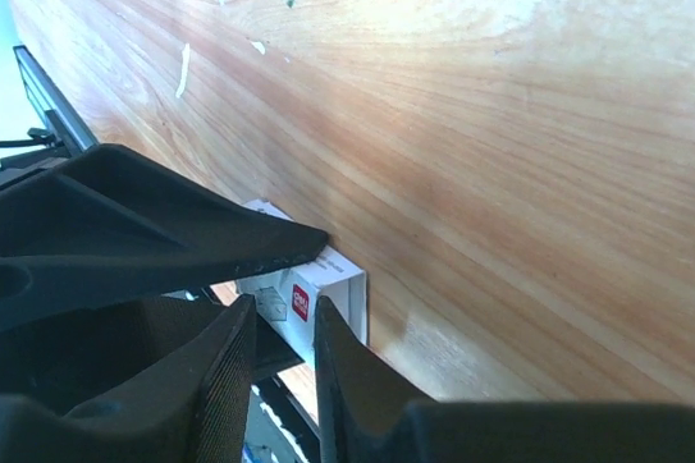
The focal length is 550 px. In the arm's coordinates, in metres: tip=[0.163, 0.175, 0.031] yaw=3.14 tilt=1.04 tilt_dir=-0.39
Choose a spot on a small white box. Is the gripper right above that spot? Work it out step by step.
Small white box: pixel (286, 289)
Spot straight below the gripper: (348, 282)
Error right in the image ≈ -0.010 m
Error up in the image ≈ -0.002 m
Image right, in the arm's axes = (cos(yaw), sin(yaw)) = (cos(3.14), sin(3.14)) = (-1.000, 0.002)
Image up, in the arm's axes = (-sin(yaw), cos(yaw)) = (-0.002, -1.000)
Move = error right × image right + error up × image up = -0.010 × (-1.000, 0.002) + (-0.002) × (-0.002, -1.000) = (0.010, 0.002) m
Target = tip + move = (0.163, 0.175) + (0.010, 0.002) = (0.173, 0.177) m
Length of the move = √(0.010² + 0.002²) = 0.010 m
Lined up (within 0.02 m)? 0.010 < 0.02, so yes
